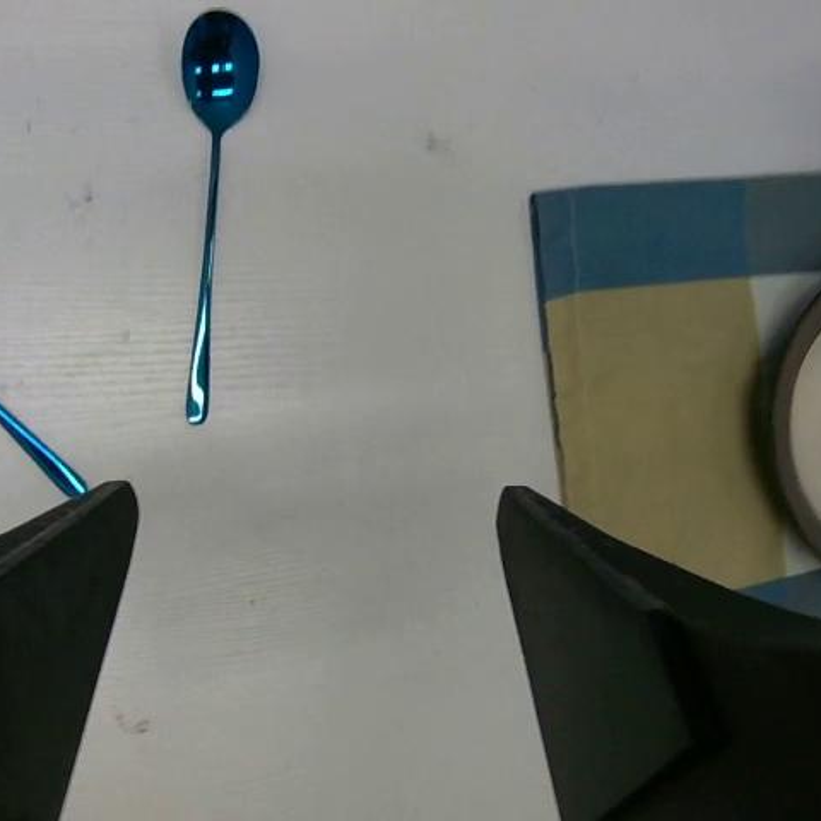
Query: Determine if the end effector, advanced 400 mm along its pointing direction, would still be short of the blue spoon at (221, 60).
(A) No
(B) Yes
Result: (A)
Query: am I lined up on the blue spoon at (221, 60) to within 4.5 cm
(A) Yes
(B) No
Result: (B)
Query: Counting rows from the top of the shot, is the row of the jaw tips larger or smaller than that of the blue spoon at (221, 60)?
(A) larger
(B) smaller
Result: (A)
